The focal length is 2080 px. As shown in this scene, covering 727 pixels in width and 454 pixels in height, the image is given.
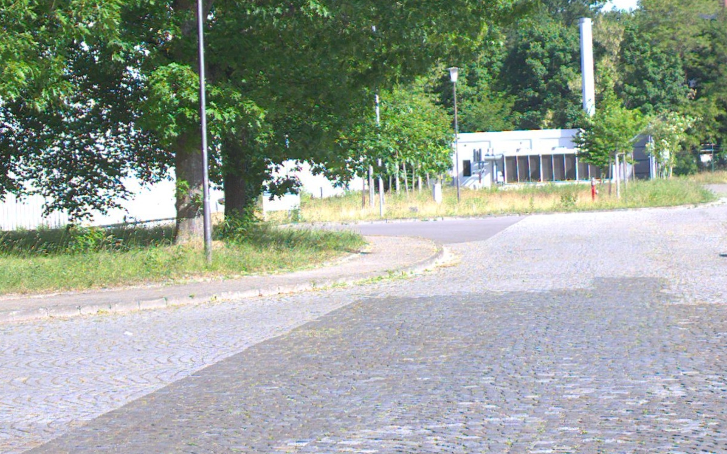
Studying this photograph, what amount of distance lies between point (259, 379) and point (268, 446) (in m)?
4.07

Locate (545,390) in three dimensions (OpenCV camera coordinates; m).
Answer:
(1.24, 1.10, 14.12)

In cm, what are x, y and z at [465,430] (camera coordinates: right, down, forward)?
(59, 116, 1198)

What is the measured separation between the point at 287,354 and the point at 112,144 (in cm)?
2128

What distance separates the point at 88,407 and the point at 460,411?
2599 millimetres

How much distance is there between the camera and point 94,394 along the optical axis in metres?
14.8

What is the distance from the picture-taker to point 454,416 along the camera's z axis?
12.8 metres

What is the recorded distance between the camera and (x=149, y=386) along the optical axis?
1514 cm

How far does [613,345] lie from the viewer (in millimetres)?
17336

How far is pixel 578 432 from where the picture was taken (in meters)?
11.8

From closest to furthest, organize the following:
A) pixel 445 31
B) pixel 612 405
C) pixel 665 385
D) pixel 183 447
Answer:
pixel 183 447
pixel 612 405
pixel 665 385
pixel 445 31

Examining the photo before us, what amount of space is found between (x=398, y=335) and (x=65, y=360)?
3.20 m

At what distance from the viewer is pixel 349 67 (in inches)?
1749

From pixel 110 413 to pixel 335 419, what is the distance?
1.68 metres

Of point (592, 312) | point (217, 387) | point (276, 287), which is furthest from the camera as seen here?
point (276, 287)

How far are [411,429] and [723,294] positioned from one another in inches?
504

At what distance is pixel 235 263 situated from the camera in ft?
101

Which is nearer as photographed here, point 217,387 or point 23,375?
point 217,387

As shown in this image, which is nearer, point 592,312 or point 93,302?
point 592,312

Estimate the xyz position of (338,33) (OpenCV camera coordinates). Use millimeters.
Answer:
(-474, -3655, 39414)

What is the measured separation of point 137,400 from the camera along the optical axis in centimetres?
1426

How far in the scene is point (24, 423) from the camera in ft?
43.2

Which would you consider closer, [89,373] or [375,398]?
[375,398]
